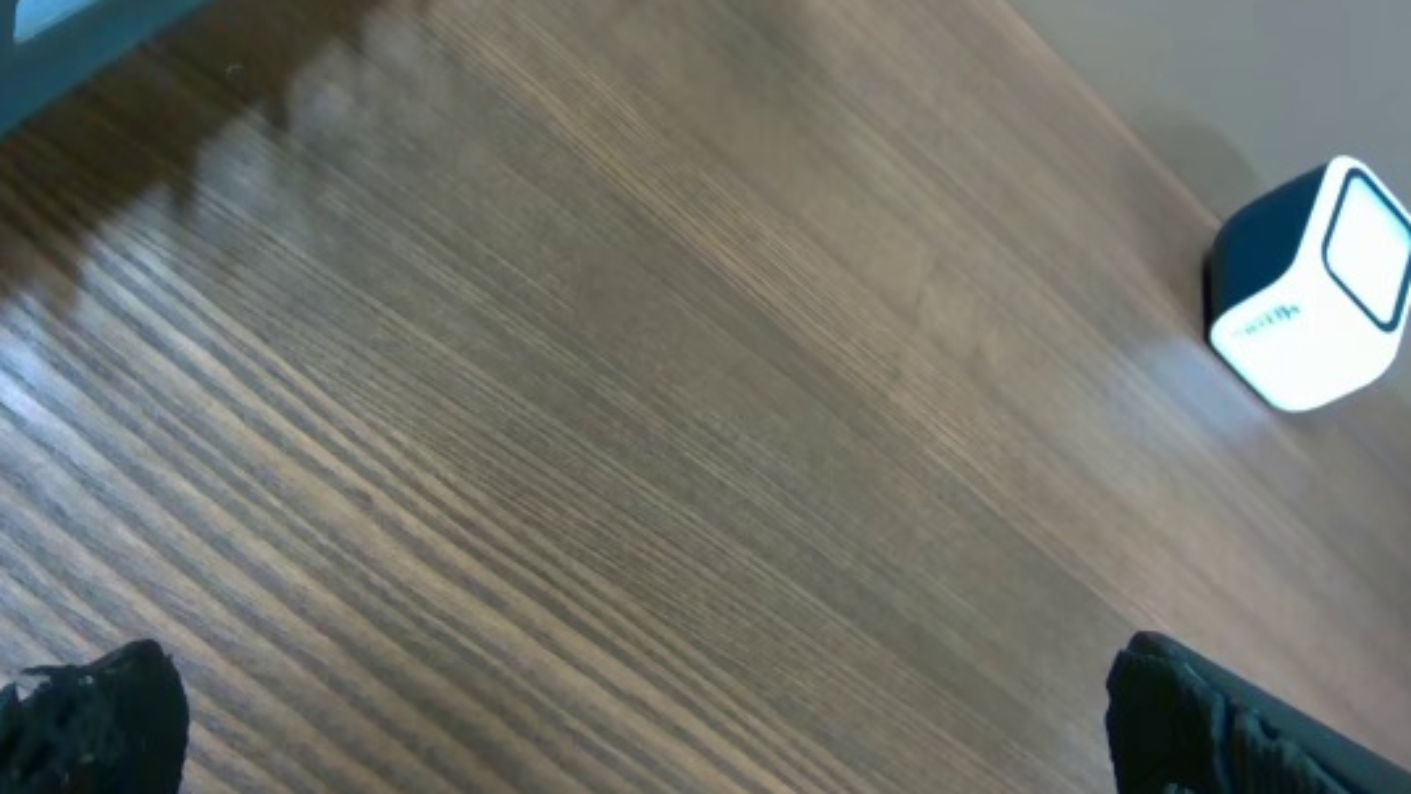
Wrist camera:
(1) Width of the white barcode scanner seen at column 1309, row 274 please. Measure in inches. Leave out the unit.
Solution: 5.4
